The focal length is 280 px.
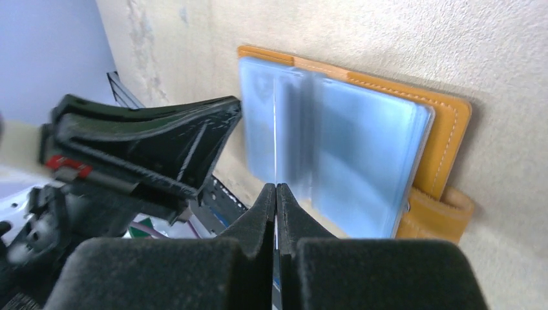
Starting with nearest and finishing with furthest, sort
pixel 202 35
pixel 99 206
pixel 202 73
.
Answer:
pixel 99 206
pixel 202 35
pixel 202 73

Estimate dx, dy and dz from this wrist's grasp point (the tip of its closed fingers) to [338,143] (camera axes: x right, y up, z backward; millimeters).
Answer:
(34, 24, -5)

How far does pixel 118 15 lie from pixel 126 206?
35.7 cm

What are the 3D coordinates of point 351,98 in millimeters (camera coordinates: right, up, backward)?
(36, 30, -138)

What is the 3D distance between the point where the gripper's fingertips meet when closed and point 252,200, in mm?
153

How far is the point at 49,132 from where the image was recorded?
16.8 cm

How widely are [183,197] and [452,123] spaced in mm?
180

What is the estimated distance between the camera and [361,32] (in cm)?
13.2

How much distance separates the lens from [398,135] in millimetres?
123

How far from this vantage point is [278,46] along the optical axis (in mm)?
179

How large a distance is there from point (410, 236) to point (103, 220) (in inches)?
7.48

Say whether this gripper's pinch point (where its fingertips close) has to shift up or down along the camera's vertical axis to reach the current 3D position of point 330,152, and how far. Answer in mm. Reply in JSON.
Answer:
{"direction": "up", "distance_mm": 19}

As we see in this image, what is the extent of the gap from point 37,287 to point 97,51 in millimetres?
552

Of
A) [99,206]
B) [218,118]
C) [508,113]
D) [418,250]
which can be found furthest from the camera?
[218,118]

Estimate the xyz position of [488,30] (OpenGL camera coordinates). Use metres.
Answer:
(0.073, 0.045, -0.096)

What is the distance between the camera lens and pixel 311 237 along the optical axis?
79 mm

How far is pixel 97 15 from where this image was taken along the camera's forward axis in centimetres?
53.3

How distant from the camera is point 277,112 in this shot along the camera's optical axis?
0.584 feet

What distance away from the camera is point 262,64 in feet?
0.59

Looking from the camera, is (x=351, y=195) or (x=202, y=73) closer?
(x=351, y=195)

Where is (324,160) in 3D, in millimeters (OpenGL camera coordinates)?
(27, 0, -169)

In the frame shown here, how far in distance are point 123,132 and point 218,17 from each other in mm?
114

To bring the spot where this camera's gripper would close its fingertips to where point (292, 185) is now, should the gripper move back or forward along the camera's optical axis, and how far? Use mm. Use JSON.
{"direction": "forward", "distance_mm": 44}

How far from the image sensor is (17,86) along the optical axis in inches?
20.08

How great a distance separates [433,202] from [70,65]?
0.67 meters

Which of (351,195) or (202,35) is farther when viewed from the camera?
(202,35)
